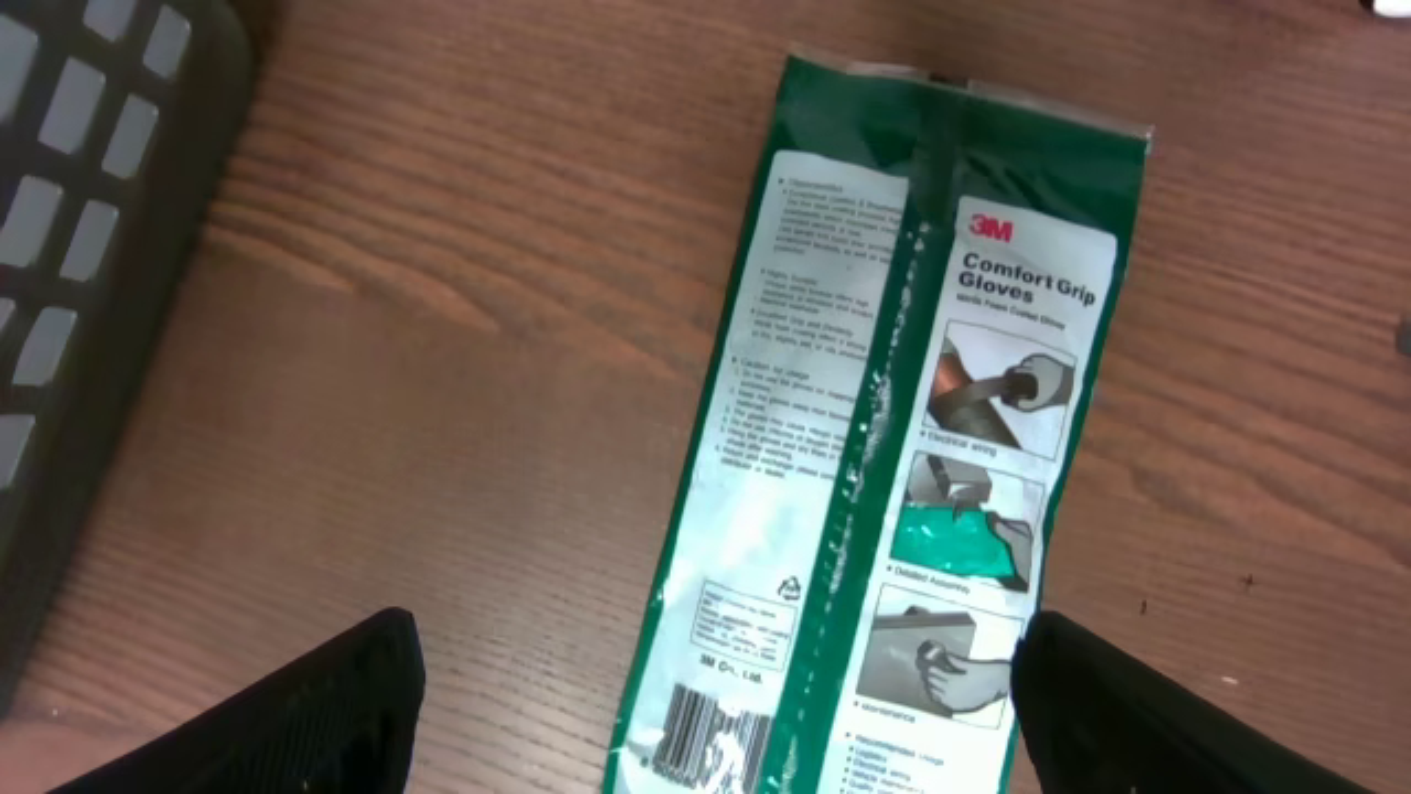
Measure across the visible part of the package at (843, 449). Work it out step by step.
Physical span ~ 12.9 cm
Edge pixels: (699, 416), (1057, 500)
Span in pixels = sqrt((1057 - 699)**2 + (500 - 416)**2) = 368 px
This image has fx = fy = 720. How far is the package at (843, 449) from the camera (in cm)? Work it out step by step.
Distance from the camera = focal length * physical span / span in pixels = 720 * 12.9 / 368 = 25.2 cm
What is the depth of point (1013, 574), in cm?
24.5
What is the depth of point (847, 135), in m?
0.265
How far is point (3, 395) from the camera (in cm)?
21.6
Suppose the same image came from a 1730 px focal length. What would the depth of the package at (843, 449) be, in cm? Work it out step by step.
Distance from the camera = focal length * physical span / span in pixels = 1730 * 12.9 / 368 = 60.6 cm
